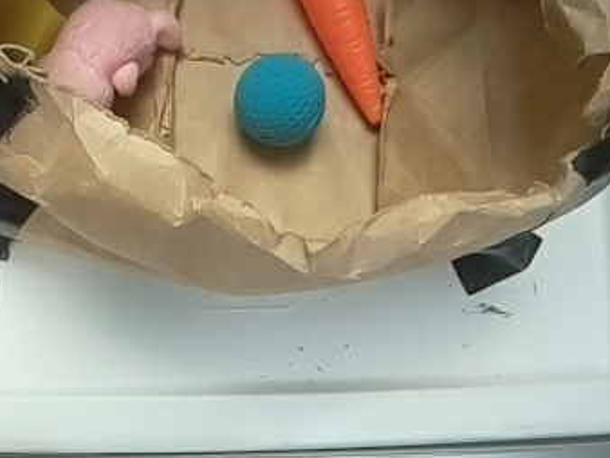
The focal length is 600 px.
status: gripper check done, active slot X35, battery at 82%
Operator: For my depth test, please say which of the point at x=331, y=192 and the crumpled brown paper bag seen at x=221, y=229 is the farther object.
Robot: the point at x=331, y=192
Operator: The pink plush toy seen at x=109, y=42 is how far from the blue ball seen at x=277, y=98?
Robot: 76 mm
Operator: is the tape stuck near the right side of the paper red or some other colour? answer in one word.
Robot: black
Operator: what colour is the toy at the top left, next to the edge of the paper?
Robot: the toy at the top left is pink.
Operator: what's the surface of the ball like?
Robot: dimpled, like a golf ball
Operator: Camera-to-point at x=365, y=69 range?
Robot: 299 mm
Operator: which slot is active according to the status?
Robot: the active slot is X35.
